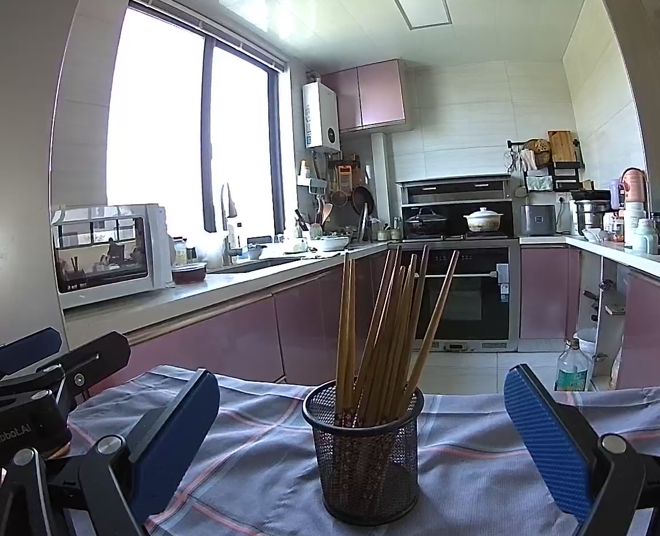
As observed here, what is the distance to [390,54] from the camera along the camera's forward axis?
2433mm

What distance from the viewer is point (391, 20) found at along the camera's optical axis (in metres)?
1.903

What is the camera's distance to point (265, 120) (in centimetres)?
242.2

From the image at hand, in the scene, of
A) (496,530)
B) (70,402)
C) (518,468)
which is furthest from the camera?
(518,468)

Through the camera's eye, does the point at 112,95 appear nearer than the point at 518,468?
No

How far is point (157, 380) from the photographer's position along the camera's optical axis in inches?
20.17

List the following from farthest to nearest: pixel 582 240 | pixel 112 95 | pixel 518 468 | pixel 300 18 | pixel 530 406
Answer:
pixel 300 18 → pixel 582 240 → pixel 112 95 → pixel 518 468 → pixel 530 406

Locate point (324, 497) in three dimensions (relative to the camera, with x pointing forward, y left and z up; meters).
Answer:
(0.246, 0.008, -0.189)

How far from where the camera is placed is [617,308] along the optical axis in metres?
1.199

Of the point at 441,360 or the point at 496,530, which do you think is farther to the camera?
the point at 441,360

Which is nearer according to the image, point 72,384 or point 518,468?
point 72,384

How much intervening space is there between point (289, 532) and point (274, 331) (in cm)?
100.4

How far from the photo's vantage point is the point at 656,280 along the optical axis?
27.68 inches

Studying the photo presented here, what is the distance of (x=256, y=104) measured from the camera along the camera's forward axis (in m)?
2.301

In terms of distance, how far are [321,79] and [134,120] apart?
1916 millimetres

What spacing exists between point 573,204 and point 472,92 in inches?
50.58

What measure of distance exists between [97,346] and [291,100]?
2628 mm

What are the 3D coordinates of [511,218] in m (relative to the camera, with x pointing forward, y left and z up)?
(2.430, -1.386, 0.391)

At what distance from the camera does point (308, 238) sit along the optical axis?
235.7cm

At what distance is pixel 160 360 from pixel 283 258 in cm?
120.2

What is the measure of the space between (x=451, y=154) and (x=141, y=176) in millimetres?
2315

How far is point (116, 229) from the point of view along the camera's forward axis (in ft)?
2.698

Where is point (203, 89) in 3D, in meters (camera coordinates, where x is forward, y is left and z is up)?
(1.775, 0.757, 1.038)
